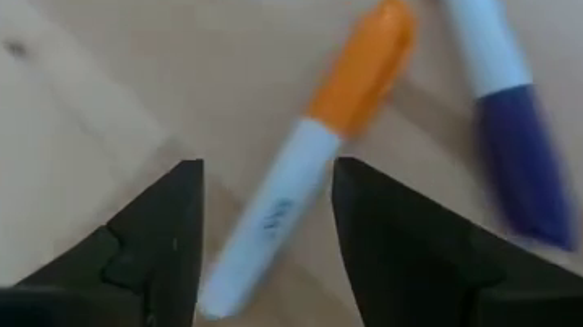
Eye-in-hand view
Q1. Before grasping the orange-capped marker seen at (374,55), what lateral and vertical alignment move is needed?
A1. Right: 0.03 m, up: 0.02 m.

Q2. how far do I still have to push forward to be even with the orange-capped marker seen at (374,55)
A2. 0.03 m.

